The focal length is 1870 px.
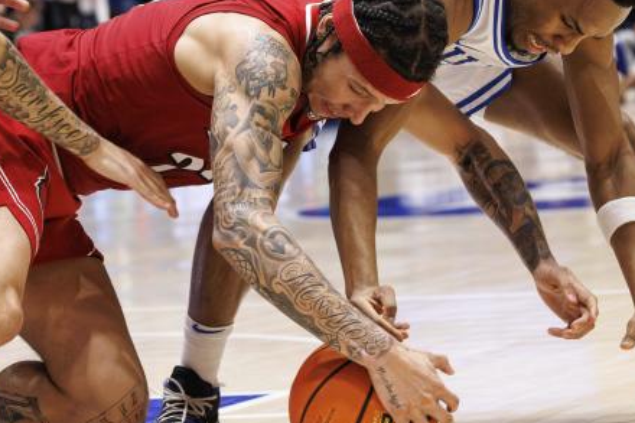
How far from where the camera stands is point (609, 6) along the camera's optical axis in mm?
4586

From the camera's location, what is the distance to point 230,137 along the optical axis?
404 centimetres

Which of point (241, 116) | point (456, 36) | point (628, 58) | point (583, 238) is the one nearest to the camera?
point (241, 116)

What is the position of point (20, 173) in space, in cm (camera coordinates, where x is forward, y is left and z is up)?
(433, 69, 9)

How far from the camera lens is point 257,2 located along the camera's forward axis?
4.34m

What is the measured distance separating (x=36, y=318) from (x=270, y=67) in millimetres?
942

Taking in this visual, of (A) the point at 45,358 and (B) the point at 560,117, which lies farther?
(B) the point at 560,117

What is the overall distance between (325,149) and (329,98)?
12397mm

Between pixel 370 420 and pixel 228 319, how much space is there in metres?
0.77

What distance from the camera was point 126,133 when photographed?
14.7 ft

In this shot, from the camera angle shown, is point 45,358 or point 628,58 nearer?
point 45,358

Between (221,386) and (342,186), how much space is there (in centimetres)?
120

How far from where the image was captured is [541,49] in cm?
484

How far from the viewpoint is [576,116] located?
501cm

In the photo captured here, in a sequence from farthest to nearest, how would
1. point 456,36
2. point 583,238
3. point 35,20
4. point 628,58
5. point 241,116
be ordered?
point 628,58
point 35,20
point 583,238
point 456,36
point 241,116

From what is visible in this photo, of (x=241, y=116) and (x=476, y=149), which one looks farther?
(x=476, y=149)

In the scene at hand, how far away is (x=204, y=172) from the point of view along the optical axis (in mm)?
4684

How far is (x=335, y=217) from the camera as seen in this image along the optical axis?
4.56 m

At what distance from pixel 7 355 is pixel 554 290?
236cm

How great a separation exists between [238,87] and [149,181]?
0.93 ft

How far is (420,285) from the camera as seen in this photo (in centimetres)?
747

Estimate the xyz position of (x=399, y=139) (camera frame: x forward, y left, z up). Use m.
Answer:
(18.04, -0.78, 0.69)

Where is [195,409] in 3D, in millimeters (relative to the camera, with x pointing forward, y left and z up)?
(4636, 302, -489)
